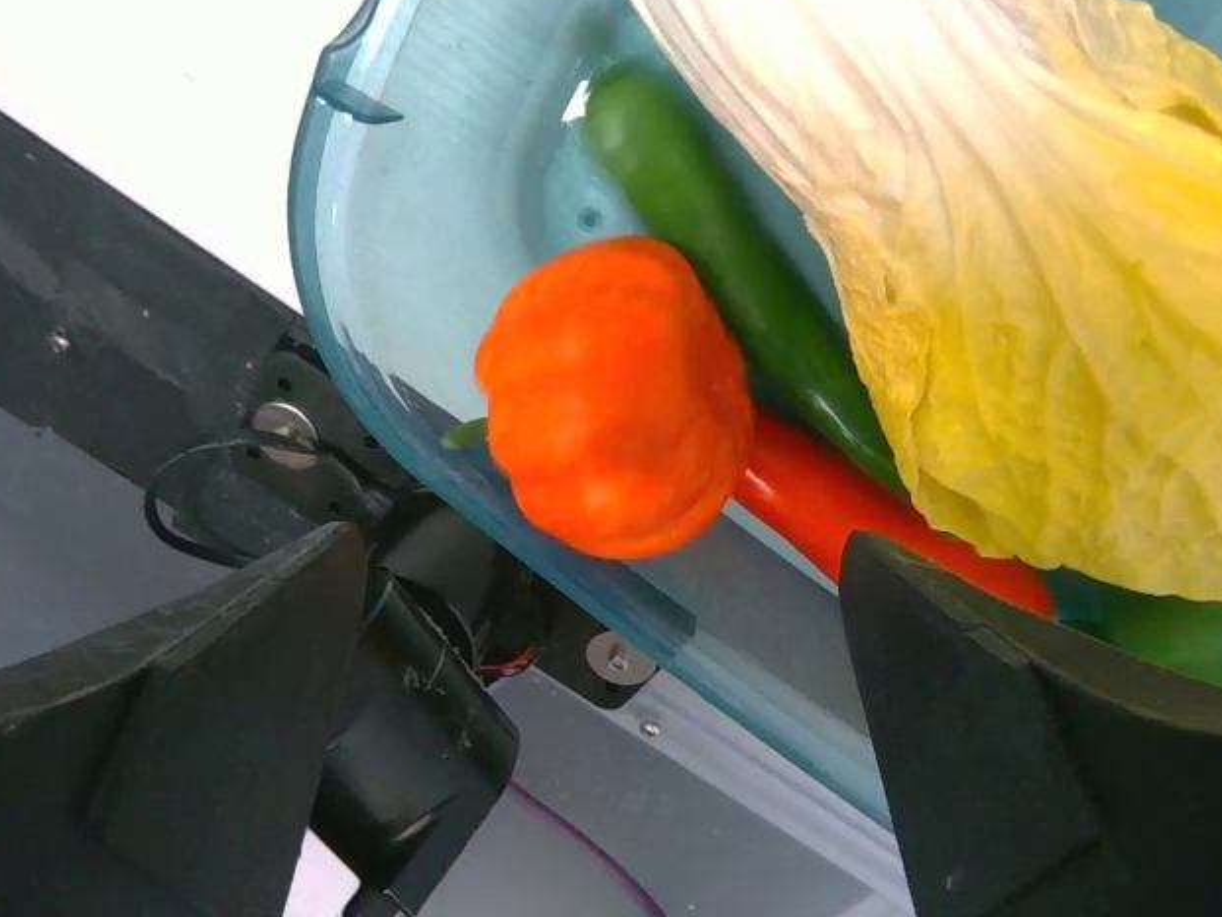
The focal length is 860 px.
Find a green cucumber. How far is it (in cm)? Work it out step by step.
Pixel: (733, 250)
Endpoints: (598, 71), (889, 485)
Apparent size = √((889 - 598)² + (485 - 71)²) = 506 px
Actual size ≈ 15.0 cm
Distance = focal length · actual size / apparent size = 860 · 15.0 / 506 = 25.5 cm
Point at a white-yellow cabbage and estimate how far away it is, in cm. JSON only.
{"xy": [1126, 307], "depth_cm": 16.2}
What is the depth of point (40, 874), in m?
0.066
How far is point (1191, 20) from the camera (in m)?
0.215
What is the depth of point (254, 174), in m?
0.301
